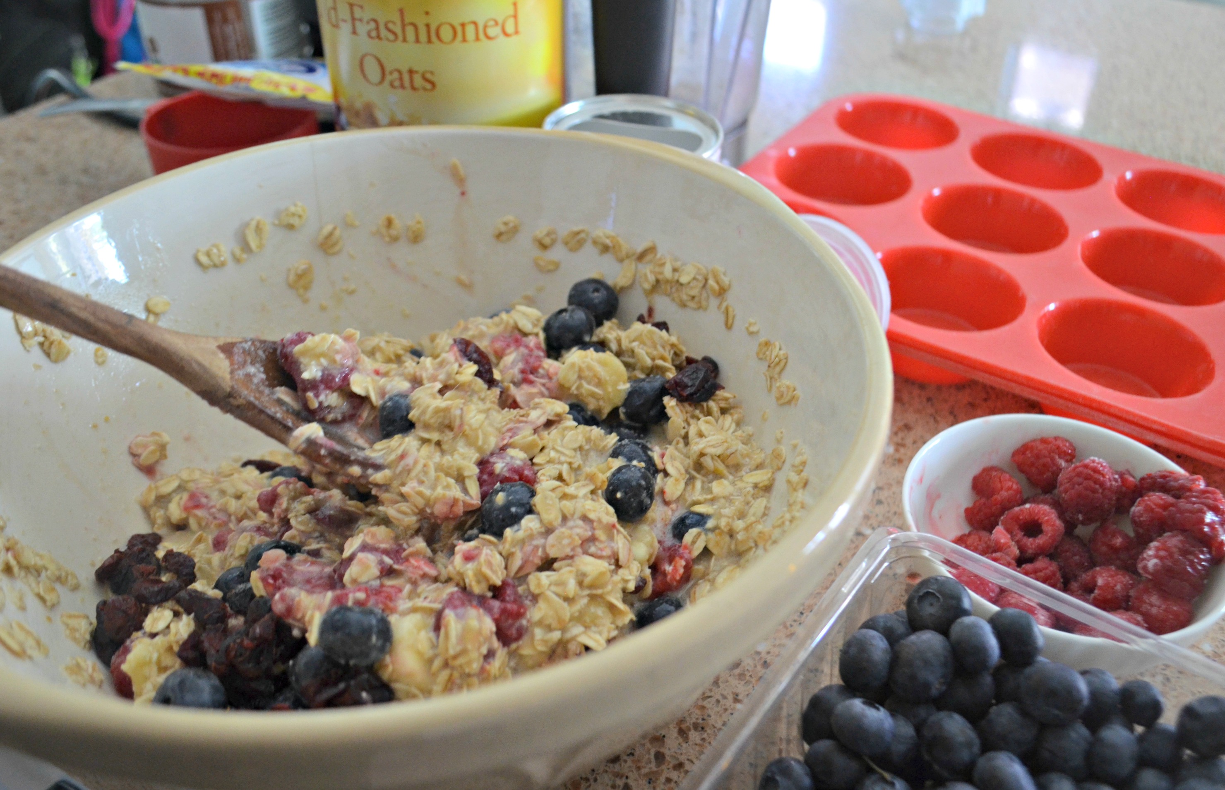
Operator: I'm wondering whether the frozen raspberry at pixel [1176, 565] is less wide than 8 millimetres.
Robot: no
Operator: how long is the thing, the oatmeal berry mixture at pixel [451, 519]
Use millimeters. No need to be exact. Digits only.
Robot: 194
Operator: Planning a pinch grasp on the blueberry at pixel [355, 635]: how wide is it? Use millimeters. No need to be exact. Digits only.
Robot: 17
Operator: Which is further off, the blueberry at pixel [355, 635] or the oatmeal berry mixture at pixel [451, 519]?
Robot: oatmeal berry mixture
